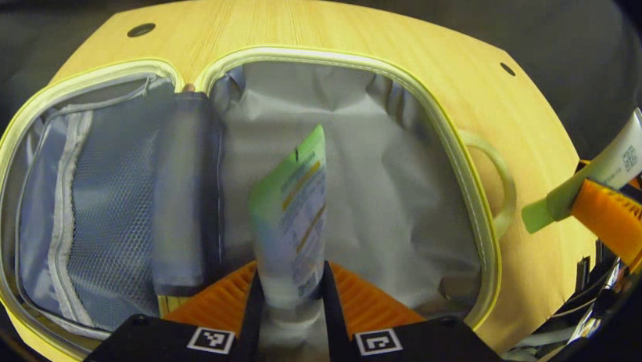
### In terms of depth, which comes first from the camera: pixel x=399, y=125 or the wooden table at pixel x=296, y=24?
Pixel x=399, y=125.

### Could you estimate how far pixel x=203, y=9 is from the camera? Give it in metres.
~0.361 metres.

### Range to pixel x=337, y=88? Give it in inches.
~10.1 inches.

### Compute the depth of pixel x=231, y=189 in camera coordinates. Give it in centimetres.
~20.5 centimetres.

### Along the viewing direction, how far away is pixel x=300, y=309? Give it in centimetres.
~12.4 centimetres.

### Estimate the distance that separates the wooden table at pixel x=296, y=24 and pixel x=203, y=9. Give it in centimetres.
~21.0 centimetres.

